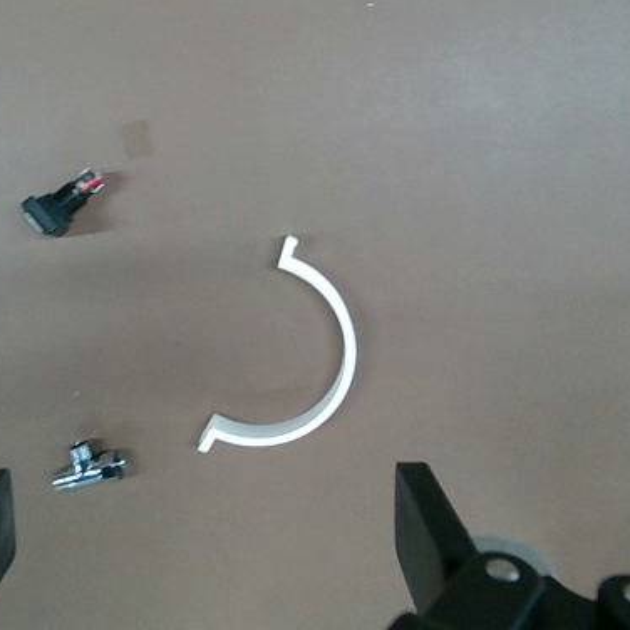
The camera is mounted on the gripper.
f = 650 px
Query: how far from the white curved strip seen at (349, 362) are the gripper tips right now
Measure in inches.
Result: 15.0 inches
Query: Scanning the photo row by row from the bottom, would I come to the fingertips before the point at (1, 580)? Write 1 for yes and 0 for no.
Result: 0
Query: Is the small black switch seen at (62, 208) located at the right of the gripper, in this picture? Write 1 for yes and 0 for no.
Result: 0
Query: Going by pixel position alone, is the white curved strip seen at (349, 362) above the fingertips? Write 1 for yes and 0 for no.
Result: 1
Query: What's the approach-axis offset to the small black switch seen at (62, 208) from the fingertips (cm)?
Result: 35.7 centimetres
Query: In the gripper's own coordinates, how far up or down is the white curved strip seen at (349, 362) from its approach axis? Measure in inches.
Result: down: 2.9 inches
